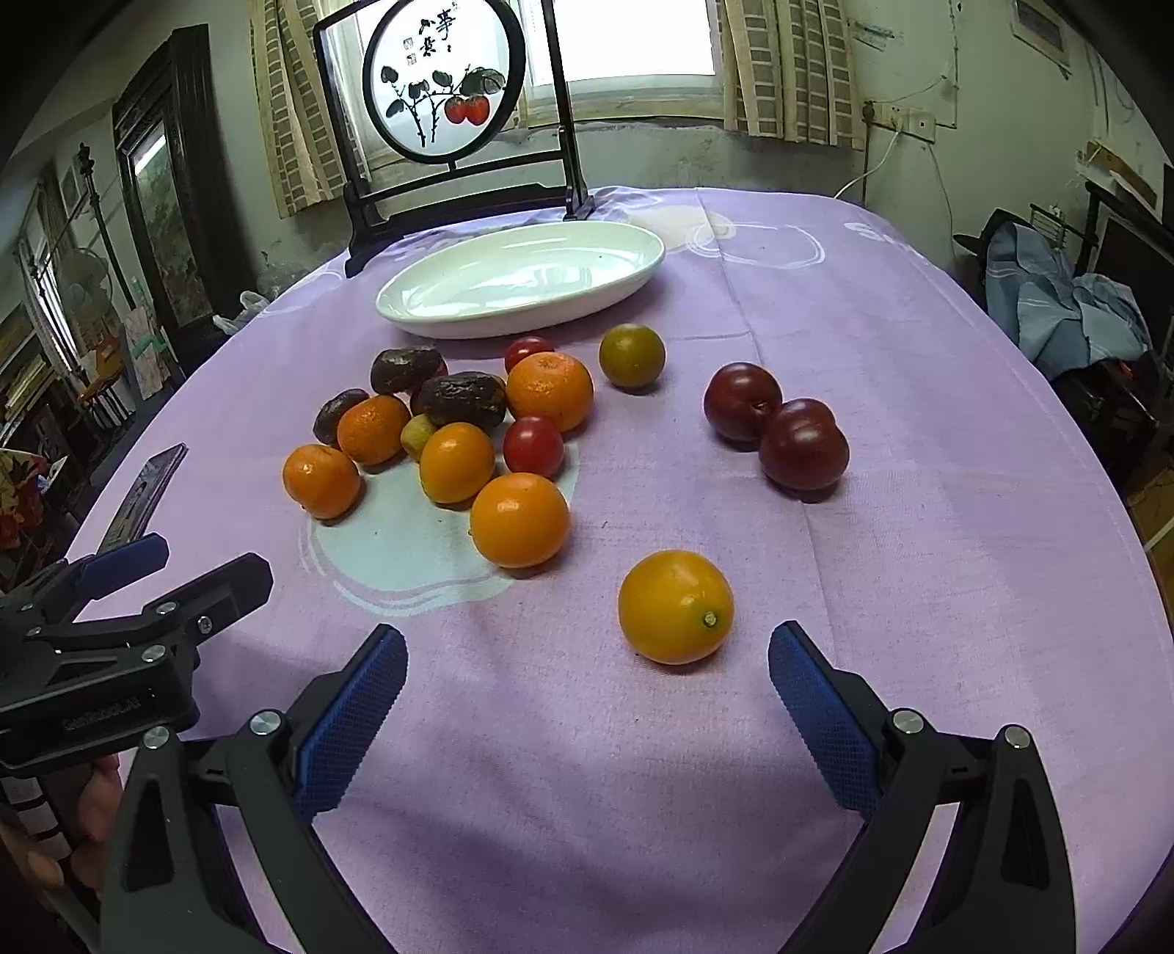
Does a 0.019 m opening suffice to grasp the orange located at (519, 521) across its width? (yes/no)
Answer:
no
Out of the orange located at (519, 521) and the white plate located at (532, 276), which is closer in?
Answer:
the orange
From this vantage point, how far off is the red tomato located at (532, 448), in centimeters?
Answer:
about 20.4 cm
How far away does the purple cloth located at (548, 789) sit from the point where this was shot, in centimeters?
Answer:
about 12.3 cm
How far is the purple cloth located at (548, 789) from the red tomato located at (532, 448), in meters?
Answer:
about 0.142 m
